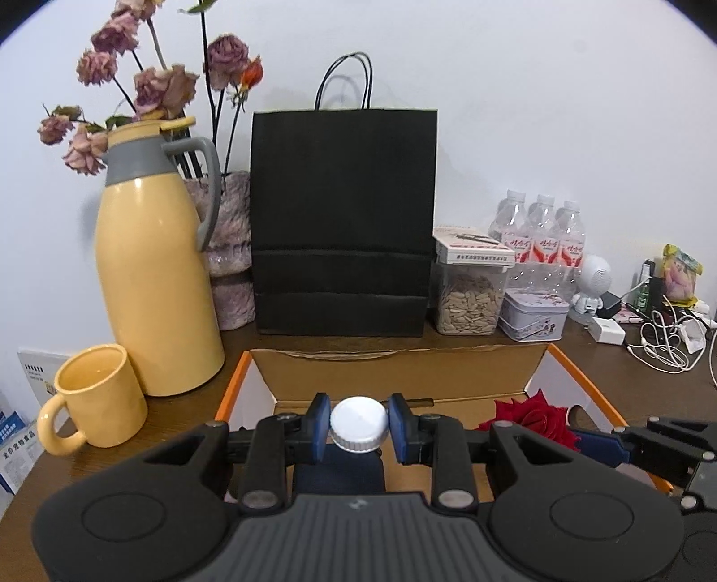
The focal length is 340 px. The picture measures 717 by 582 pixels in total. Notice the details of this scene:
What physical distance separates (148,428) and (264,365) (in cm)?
15.6

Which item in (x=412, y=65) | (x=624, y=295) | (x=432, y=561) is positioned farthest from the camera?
(x=624, y=295)

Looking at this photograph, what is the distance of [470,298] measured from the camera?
47.1 cm

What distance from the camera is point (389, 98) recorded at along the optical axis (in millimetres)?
451

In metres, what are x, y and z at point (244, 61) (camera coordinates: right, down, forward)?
(-0.132, -0.300, 0.275)

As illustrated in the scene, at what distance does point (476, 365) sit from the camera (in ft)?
1.11

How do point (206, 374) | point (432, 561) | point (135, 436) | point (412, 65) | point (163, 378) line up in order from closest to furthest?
point (432, 561) < point (135, 436) < point (163, 378) < point (206, 374) < point (412, 65)

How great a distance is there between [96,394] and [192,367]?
13.0cm

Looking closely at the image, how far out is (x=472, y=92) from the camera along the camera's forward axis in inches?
17.30

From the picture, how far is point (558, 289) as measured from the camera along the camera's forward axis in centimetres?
54.5

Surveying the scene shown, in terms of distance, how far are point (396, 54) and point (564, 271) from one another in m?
0.48

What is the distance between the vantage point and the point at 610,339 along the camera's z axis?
0.47 meters

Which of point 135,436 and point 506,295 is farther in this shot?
point 506,295

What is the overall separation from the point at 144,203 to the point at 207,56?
19.0 cm

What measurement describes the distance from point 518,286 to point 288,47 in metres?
0.58

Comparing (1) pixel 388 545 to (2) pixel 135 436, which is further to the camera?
(2) pixel 135 436

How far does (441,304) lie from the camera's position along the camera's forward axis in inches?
19.09

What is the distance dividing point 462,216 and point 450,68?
26.9 cm

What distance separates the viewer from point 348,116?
1.243 ft

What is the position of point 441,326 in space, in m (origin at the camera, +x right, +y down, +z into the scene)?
(0.126, 0.005, 0.499)

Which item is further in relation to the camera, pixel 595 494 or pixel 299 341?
pixel 299 341

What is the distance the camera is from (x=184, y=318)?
1.105 ft

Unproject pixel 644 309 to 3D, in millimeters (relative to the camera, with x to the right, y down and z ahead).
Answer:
(648, -31, 548)
